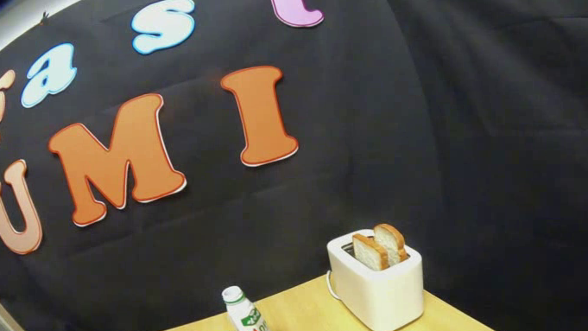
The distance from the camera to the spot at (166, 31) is 26.6 in.
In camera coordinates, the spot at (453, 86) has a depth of 30.1 in.
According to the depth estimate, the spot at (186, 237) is 27.4 in from the camera.
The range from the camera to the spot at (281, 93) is 30.2 in.
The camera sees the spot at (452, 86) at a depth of 30.4 in.
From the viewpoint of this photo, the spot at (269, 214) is 29.8 in away.
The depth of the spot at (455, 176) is 32.1 in.
